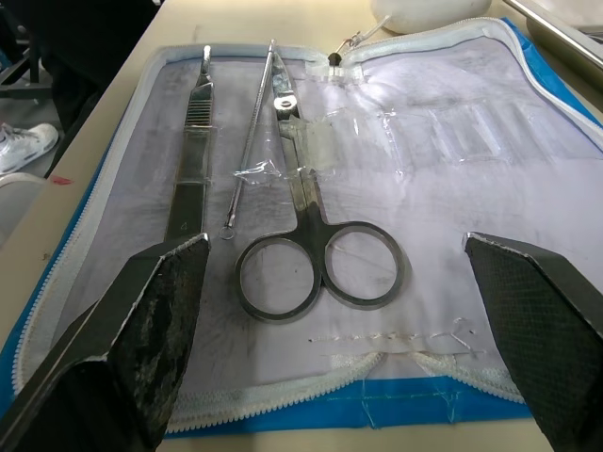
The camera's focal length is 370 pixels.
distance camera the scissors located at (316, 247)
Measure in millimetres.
99 mm

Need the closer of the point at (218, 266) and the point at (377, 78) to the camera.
the point at (218, 266)

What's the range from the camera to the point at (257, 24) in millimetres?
202 mm

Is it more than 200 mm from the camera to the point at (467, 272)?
no

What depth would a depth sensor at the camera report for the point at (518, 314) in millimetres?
75 mm

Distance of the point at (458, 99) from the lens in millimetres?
141 mm

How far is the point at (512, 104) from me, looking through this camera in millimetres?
137 mm

